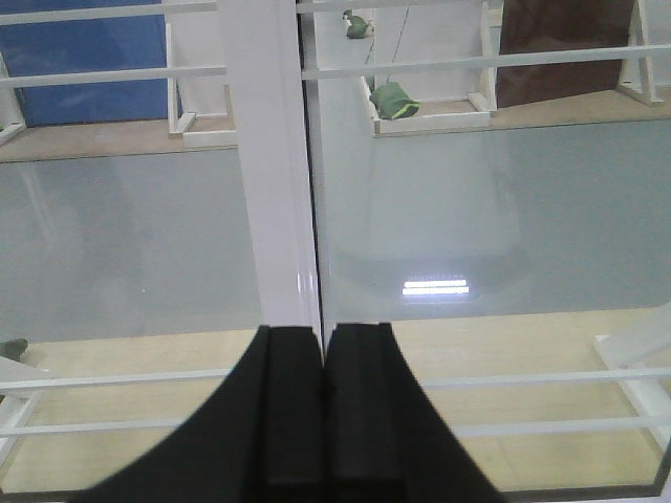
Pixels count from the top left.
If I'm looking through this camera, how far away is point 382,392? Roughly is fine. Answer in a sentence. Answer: Point 382,392 sits about 90 millimeters away.
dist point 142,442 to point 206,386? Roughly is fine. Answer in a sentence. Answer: It comes to 212 millimeters.
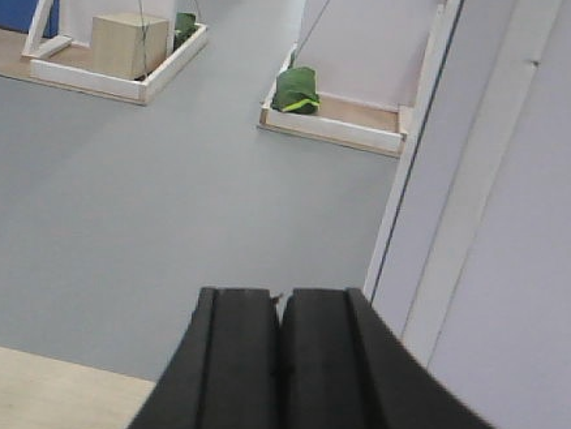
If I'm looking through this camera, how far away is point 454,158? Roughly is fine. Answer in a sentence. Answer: Point 454,158 sits about 484 millimeters away.
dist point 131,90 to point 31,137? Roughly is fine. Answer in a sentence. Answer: It comes to 543 millimeters.
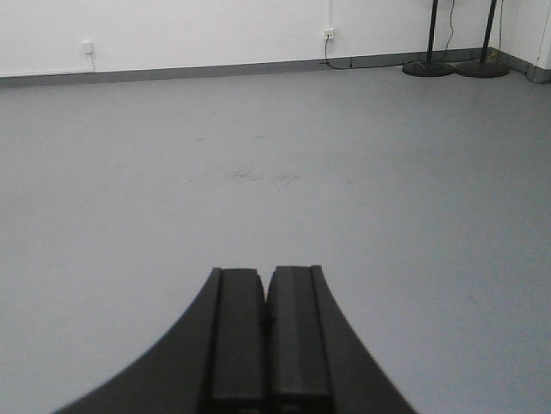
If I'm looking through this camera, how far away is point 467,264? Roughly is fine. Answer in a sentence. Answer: Point 467,264 sits about 1390 millimeters away.
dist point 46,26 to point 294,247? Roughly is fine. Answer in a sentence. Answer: It comes to 3139 millimeters.
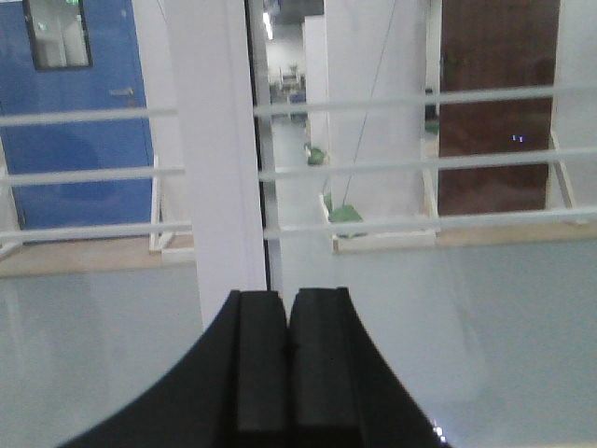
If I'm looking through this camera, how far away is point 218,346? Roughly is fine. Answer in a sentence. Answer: Point 218,346 sits about 89 millimeters away.
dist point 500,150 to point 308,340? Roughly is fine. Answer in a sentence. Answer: It comes to 522 millimeters.
